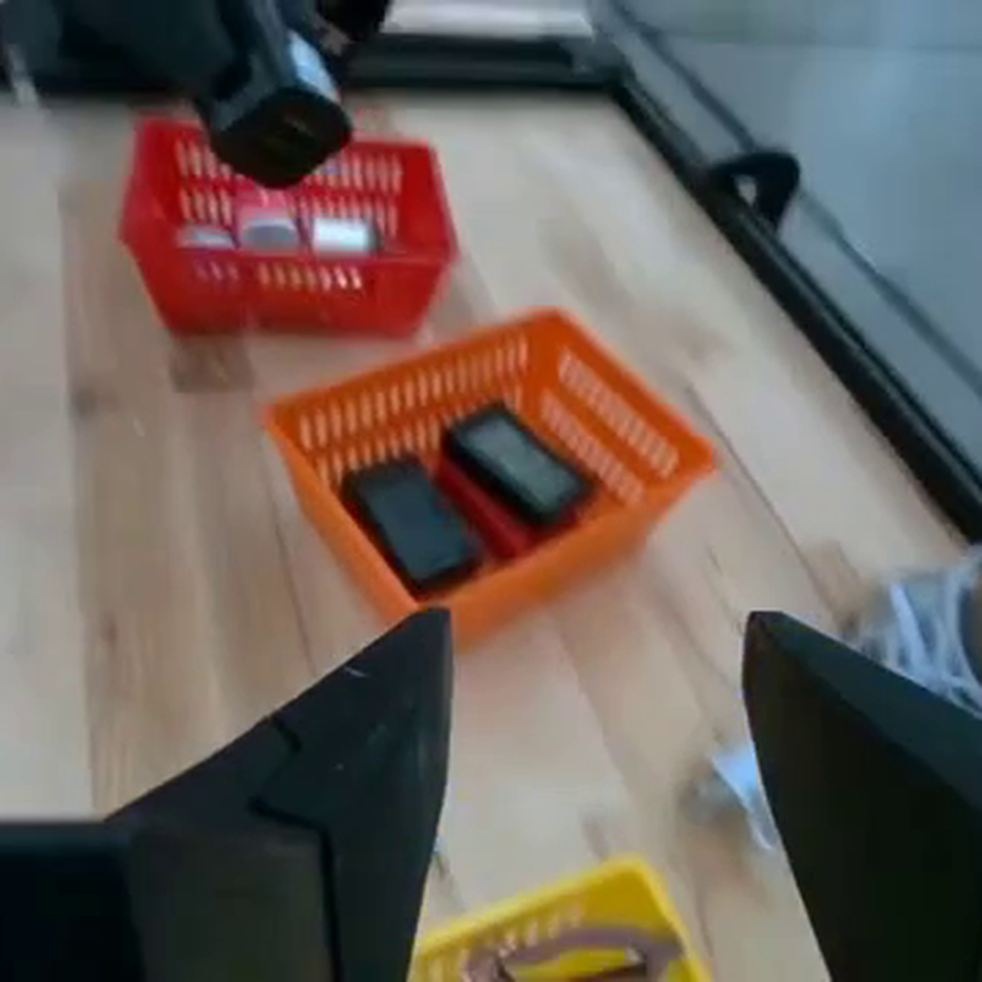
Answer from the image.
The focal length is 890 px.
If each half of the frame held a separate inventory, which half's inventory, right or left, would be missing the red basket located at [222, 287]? Right.
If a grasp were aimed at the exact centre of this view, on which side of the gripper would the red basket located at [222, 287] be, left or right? Left.
